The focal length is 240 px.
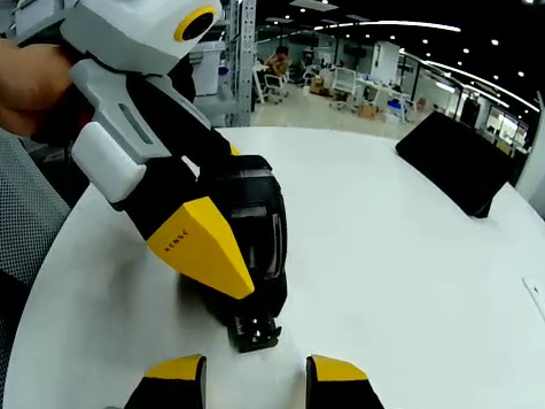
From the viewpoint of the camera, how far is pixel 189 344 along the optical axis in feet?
0.41

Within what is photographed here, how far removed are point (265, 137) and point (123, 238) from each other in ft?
1.00

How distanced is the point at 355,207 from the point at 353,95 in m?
4.20

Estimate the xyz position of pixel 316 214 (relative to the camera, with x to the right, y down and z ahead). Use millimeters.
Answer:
(45, 10, 249)

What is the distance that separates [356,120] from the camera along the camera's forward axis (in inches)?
134.78

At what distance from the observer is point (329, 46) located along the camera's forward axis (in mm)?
4539

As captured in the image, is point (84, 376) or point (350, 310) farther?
point (350, 310)

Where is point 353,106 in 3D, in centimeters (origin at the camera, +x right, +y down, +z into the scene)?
(139.9, -171.1, 378.7)

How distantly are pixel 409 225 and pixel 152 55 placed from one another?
0.947 ft

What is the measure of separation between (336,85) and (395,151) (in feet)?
12.82

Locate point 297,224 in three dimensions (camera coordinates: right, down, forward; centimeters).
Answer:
(2.4, 1.9, 23.2)

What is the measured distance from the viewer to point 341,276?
0.607 ft

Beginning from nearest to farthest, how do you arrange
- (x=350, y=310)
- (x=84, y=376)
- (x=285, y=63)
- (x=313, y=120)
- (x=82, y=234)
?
(x=84, y=376) → (x=350, y=310) → (x=82, y=234) → (x=313, y=120) → (x=285, y=63)

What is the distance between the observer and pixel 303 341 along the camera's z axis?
13.7cm

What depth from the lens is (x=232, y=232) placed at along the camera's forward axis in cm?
11.6

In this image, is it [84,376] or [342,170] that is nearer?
[84,376]

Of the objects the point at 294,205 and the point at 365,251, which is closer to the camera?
the point at 365,251

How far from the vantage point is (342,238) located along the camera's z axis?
0.22 m

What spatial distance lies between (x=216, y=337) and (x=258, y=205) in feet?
0.29

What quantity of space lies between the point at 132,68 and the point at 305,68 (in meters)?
5.47

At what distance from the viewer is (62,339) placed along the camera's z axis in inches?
4.04

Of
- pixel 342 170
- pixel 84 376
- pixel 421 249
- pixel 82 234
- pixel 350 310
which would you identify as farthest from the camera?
pixel 342 170

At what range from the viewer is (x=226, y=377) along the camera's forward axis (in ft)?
0.37
